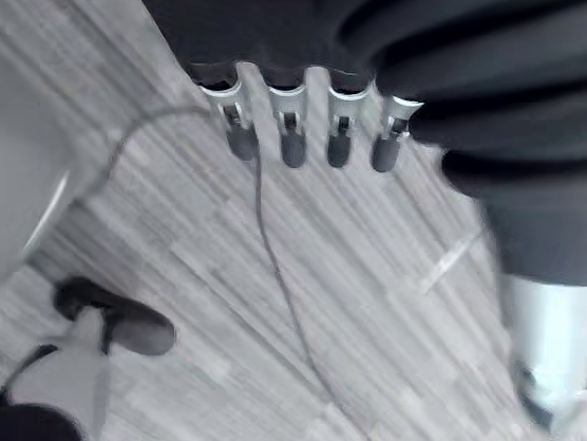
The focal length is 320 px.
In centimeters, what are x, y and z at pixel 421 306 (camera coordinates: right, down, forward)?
(29.7, 19.8, 70.3)

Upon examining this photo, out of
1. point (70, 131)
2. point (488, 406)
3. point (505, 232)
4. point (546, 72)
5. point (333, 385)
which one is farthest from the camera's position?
point (488, 406)

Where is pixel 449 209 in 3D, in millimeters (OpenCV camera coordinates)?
(364, -25, 711)

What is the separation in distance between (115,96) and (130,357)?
0.408 m

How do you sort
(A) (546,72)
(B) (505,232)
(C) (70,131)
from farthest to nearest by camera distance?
(C) (70,131) > (B) (505,232) > (A) (546,72)

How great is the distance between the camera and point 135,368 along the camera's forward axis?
1.748 feet

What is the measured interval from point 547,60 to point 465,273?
788mm

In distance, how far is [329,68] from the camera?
3.56 inches

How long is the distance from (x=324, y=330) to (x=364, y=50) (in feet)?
2.035

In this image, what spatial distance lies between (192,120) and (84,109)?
0.476ft

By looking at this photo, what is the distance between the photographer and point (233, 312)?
57.1cm

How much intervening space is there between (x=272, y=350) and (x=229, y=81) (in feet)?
1.867

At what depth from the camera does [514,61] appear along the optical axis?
6.1 centimetres

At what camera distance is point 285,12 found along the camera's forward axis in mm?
66

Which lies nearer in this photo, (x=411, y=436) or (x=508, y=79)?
(x=508, y=79)

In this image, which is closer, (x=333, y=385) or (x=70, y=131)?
(x=70, y=131)

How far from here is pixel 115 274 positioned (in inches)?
20.16

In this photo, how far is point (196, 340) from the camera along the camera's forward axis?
1.821 feet

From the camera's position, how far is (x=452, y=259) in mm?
722

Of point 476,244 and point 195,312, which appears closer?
point 195,312

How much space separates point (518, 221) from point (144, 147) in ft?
1.694

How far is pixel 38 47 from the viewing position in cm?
46.6

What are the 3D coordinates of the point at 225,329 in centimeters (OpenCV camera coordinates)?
(-12.0, 19.4, 56.9)
